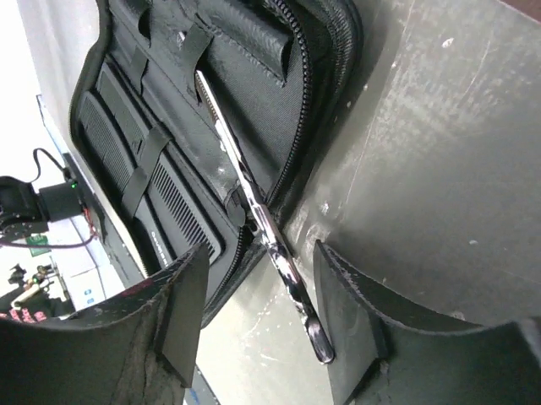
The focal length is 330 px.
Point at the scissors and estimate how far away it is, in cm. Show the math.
Location: (271, 236)
Edges: (195, 78), (330, 362)
Span in pixels = √((330 − 195)² + (362 − 78)²) = 314 px
Physical span ≈ 14.2 cm
Depth = focal length × physical span ÷ span in pixels = 330 × 14.2 ÷ 314 = 14.9 cm
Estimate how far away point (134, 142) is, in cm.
24.2
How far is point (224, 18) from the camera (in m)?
0.13
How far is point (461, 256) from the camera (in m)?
0.10
